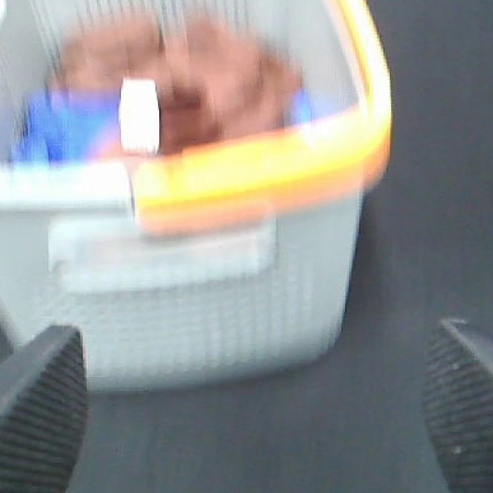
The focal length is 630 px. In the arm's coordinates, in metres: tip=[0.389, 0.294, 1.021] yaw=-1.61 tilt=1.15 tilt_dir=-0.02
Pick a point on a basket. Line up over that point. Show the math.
Basket: at (205, 296)
Spot straight below the gripper: below the image
Gap right in the image: about -0.028 m
Gap up in the image: about 0.159 m
Image right, in the arm's axes = (cos(yaw), sin(yaw)) = (cos(-1.61), sin(-1.61)) = (-0.039, -0.999)
Image up, in the arm's axes = (-sin(yaw), cos(yaw)) = (0.999, -0.039)
Move = gap right * image right + gap up * image up = -0.028 * (-0.039, -0.999) + 0.159 * (0.999, -0.039) = (0.160, 0.022) m
New position = tip + move = (0.389, 0.294) + (0.160, 0.022) = (0.549, 0.316) m
Length of the move = sqrt(0.160^2 + 0.022^2) = 0.162 m
Lined up before the move (within 0.02 m)? 0.162 >= 0.02, so no
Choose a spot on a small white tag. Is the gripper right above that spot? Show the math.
Small white tag: at (139, 115)
Spot straight below the gripper: below the image
Gap right in the image: about -0.085 m
Gap up in the image: about 0.315 m
Image right, in the arm's axes = (cos(yaw), sin(yaw)) = (cos(-1.61), sin(-1.61)) = (-0.039, -0.999)
Image up, in the arm's axes = (-sin(yaw), cos(yaw)) = (0.999, -0.039)
Move = gap right * image right + gap up * image up = -0.085 * (-0.039, -0.999) + 0.315 * (0.999, -0.039) = (0.318, 0.073) m
New position = tip + move = (0.389, 0.294) + (0.318, 0.073) = (0.707, 0.367) m
Length of the move = sqrt(0.318^2 + 0.073^2) = 0.326 m
Lined up (within 0.02 m)? 0.326 >= 0.02, so no
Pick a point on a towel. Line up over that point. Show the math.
Towel: at (210, 83)
Spot straight below the gripper: below the image
Gap right in the image: about -0.037 m
Gap up in the image: about 0.388 m
Image right, in the arm's axes = (cos(yaw), sin(yaw)) = (cos(-1.61), sin(-1.61)) = (-0.039, -0.999)
Image up, in the arm's axes = (-sin(yaw), cos(yaw)) = (0.999, -0.039)
Move = gap right * image right + gap up * image up = -0.037 * (-0.039, -0.999) + 0.388 * (0.999, -0.039) = (0.389, 0.022) m
New position = tip + move = (0.389, 0.294) + (0.389, 0.022) = (0.778, 0.316) m
Length of the move = sqrt(0.389^2 + 0.022^2) = 0.390 m
Lined up before the move (within 0.02 m)? 0.390 >= 0.02, so no
